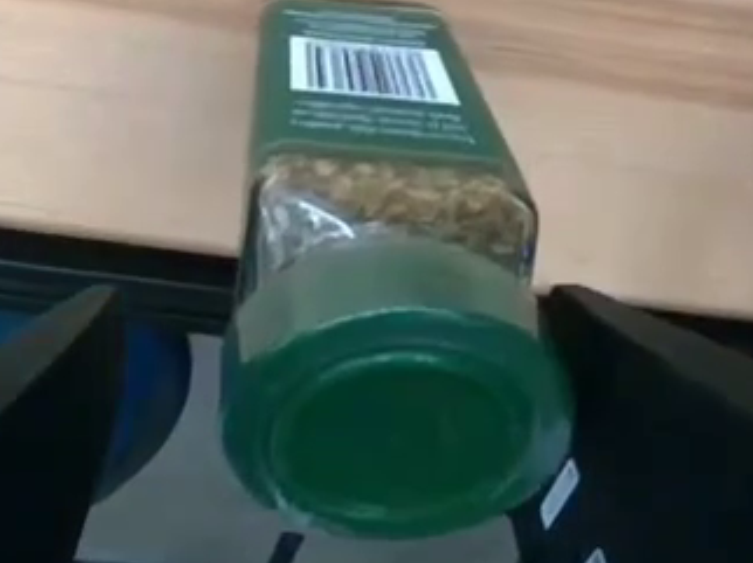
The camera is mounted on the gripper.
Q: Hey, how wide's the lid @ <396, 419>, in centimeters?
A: 4.1 cm
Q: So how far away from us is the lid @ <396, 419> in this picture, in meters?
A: 0.093 m
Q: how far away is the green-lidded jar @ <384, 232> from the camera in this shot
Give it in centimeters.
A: 10.6 cm
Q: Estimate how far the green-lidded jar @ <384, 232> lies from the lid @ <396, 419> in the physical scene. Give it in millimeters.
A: 26 mm
